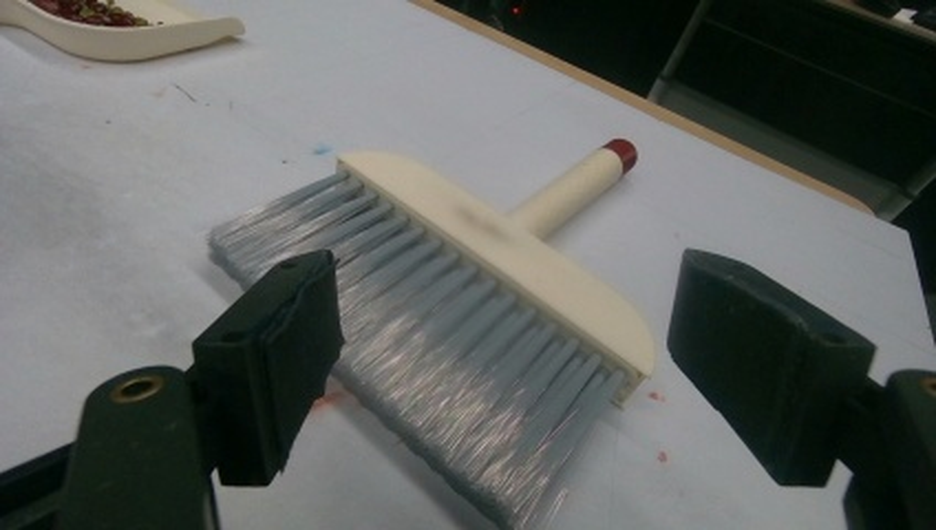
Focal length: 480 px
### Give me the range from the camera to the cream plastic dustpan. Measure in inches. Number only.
11.2

